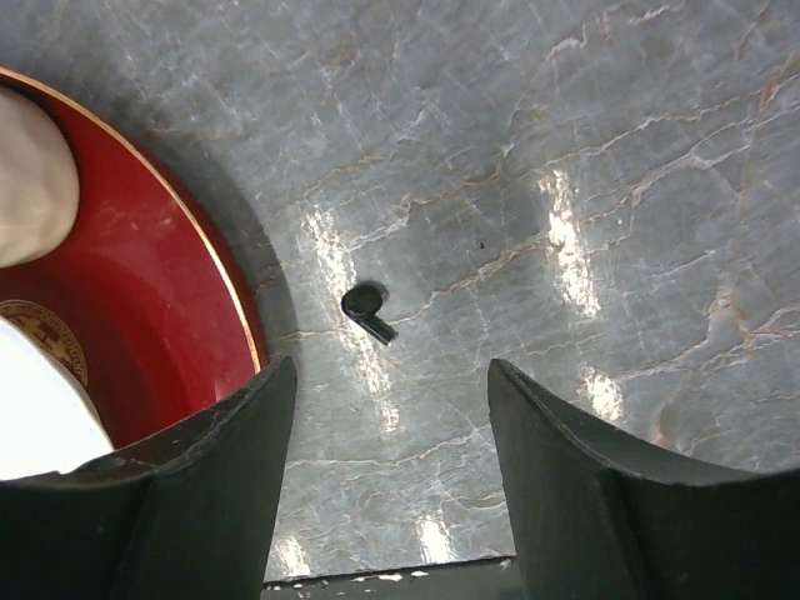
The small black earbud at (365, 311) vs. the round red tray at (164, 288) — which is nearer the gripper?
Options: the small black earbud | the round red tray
the small black earbud
